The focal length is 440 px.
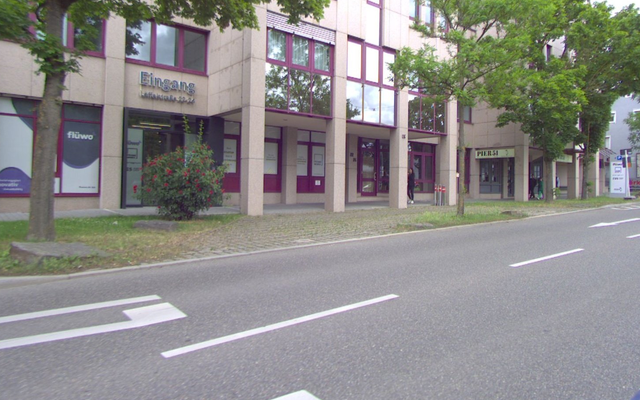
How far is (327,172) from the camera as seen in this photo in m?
16.9

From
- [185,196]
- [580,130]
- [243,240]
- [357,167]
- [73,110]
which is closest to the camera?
[243,240]

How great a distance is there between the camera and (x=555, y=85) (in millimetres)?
19373

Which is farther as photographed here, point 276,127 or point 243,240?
point 276,127

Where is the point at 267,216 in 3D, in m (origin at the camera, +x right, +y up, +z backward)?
(-1.72, -0.49, -14.24)

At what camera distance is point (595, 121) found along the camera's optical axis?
2541cm

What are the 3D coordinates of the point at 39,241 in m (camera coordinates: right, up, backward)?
(-4.33, -0.62, -6.64)

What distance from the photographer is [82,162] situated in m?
14.3

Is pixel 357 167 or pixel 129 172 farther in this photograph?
pixel 357 167

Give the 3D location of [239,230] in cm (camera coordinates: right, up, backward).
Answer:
(-200, -73, -1086)

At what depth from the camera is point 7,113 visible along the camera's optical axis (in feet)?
42.2

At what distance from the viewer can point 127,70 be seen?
14.8 m

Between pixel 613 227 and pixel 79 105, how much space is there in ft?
56.0

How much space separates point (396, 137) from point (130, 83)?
10918 millimetres

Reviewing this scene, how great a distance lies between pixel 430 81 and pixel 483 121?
14.0 metres

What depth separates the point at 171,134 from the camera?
19402 millimetres

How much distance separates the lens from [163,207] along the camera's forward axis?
1170 cm

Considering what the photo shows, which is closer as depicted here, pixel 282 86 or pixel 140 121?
pixel 282 86

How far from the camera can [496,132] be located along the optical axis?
27427 mm

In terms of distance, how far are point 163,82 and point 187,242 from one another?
29.6 ft

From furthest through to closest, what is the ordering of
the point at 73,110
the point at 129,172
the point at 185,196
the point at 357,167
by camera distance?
the point at 357,167 > the point at 129,172 > the point at 73,110 > the point at 185,196

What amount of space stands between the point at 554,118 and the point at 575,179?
1072 centimetres

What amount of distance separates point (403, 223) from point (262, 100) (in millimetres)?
6160
